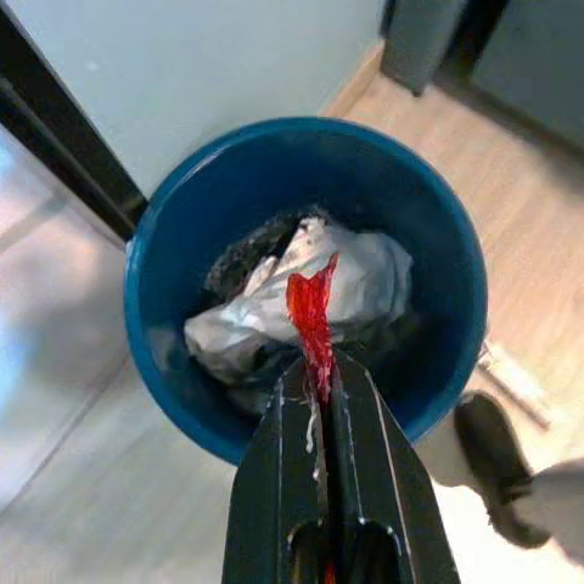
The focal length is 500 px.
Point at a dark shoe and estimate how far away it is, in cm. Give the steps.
Location: (486, 434)
Edges: (477, 480), (524, 461)
Span in pixels = √((524 - 477)² + (480 - 461)²) = 51 px
True span ≈ 6.3 cm
Distance from the camera = focal length × true span / span in pixels = 500 × 6.3 / 51 = 61.8 cm
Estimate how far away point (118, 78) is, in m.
0.322
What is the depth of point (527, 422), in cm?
63.5
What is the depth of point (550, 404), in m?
0.640
